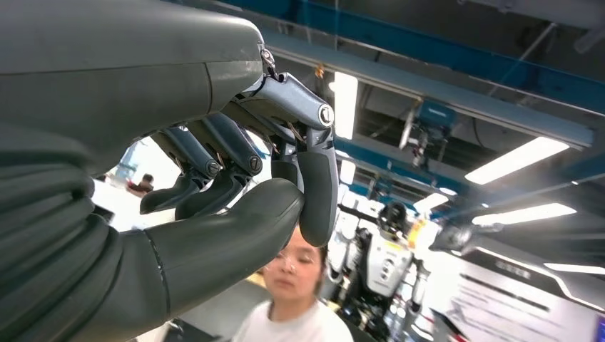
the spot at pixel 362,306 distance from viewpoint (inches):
81.6
